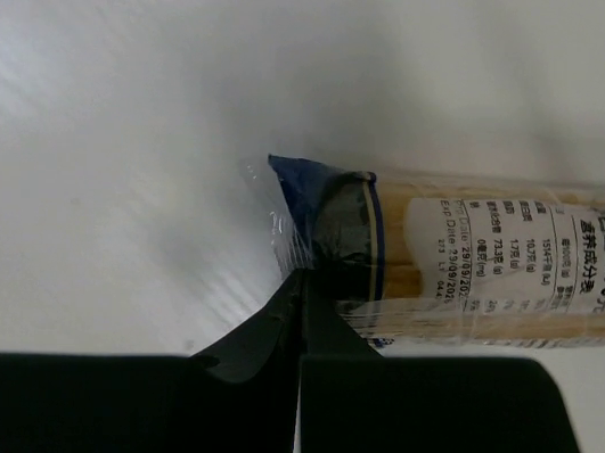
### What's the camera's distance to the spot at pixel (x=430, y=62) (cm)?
14.2

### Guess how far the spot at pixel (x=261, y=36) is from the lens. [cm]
13.2

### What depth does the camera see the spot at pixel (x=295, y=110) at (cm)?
14.3

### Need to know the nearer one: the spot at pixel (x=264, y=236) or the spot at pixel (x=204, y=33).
spot at pixel (x=204, y=33)

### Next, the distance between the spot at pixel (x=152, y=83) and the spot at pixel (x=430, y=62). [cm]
8.7

